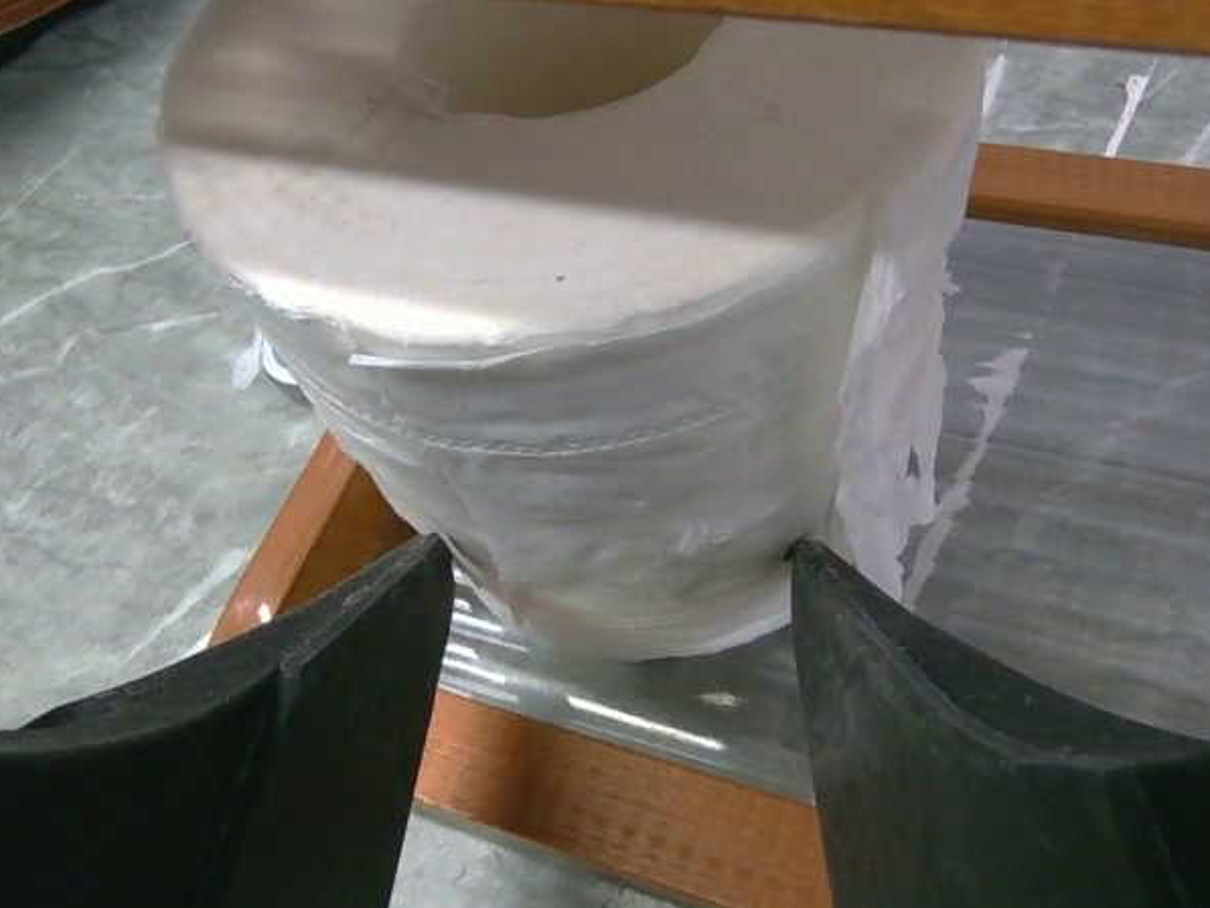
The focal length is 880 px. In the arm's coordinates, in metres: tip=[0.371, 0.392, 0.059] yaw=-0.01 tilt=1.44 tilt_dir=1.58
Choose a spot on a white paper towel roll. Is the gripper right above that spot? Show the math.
White paper towel roll: at (578, 219)
Spot straight below the gripper: (616, 558)
Error right in the image ≈ 0.011 m (measured parallel to the ground, though from here the point appears left of the landing spot)
Error up in the image ≈ 0.001 m
Image right, in the arm's axes = (cos(yaw), sin(yaw)) = (cos(-0.01), sin(-0.01)) = (1.000, -0.010)
Image up, in the arm's axes = (-sin(yaw), cos(yaw)) = (0.010, 1.000)
Move = error right × image right + error up × image up = 0.011 × (1.000, -0.010) + 0.001 × (0.010, 1.000) = (0.011, 0.001) m
Goal = tip + move = (0.371, 0.392) + (0.011, 0.001) = (0.382, 0.393) m
Length of the move = √(0.011² + 0.001²) = 0.011 m
Lined up (within 0.02 m)? 0.011 < 0.02, so yes
